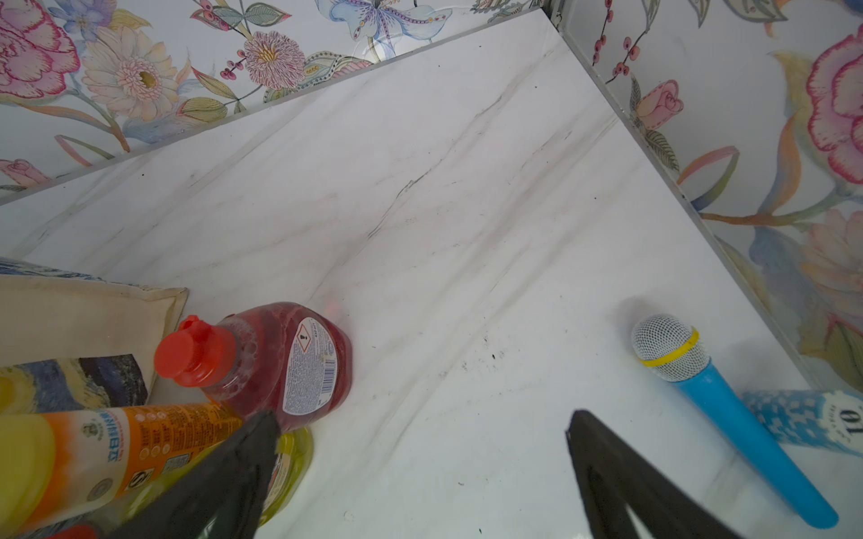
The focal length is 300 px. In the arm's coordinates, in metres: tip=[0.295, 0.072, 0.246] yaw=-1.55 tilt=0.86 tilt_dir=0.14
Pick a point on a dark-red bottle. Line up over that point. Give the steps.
Dark-red bottle: pixel (274, 358)
Spot straight below the gripper: (452, 404)
Offset right in the image ≈ -0.107 m
Offset up in the image ≈ 0.028 m
Image right, in the arm's axes = (cos(yaw), sin(yaw)) = (cos(-1.55), sin(-1.55)) = (0.021, -1.000)
Image up, in the arm's axes = (-sin(yaw), cos(yaw)) = (1.000, 0.021)
Move = offset right * image right + offset up * image up = -0.107 * (0.021, -1.000) + 0.028 * (1.000, 0.021) = (0.026, 0.108) m
New position = tip + move = (0.295, 0.072) + (0.026, 0.108) = (0.321, 0.180) m
Length of the move = sqrt(0.026^2 + 0.108^2) = 0.111 m
Lined up already (within 0.02 m)? 0.111 >= 0.02, so no
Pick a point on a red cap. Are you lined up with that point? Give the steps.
Red cap: pixel (196, 352)
Spot straight below the gripper: (452, 404)
Offset right in the image ≈ -0.114 m
Offset up in the image ≈ 0.025 m
Image right, in the arm's axes = (cos(yaw), sin(yaw)) = (cos(-1.55), sin(-1.55)) = (0.021, -1.000)
Image up, in the arm's axes = (-sin(yaw), cos(yaw)) = (1.000, 0.021)
Move = offset right * image right + offset up * image up = -0.114 * (0.021, -1.000) + 0.025 * (1.000, 0.021) = (0.023, 0.115) m
New position = tip + move = (0.295, 0.072) + (0.023, 0.115) = (0.318, 0.187) m
Length of the move = sqrt(0.023^2 + 0.115^2) = 0.117 m
Lined up (within 0.02 m)? 0.117 >= 0.02, so no
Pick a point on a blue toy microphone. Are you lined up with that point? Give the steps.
Blue toy microphone: pixel (669, 349)
Spot straight below the gripper: (452, 404)
Offset right in the image ≈ 0.192 m
Offset up in the image ≈ 0.046 m
Image right, in the arm's axes = (cos(yaw), sin(yaw)) = (cos(-1.55), sin(-1.55)) = (0.021, -1.000)
Image up, in the arm's axes = (-sin(yaw), cos(yaw)) = (1.000, 0.021)
Move = offset right * image right + offset up * image up = 0.192 * (0.021, -1.000) + 0.046 * (1.000, 0.021) = (0.050, -0.191) m
New position = tip + move = (0.295, 0.072) + (0.050, -0.191) = (0.345, -0.119) m
Length of the move = sqrt(0.050^2 + (-0.191)^2) = 0.197 m
Lined up (within 0.02 m)? 0.197 >= 0.02, so no
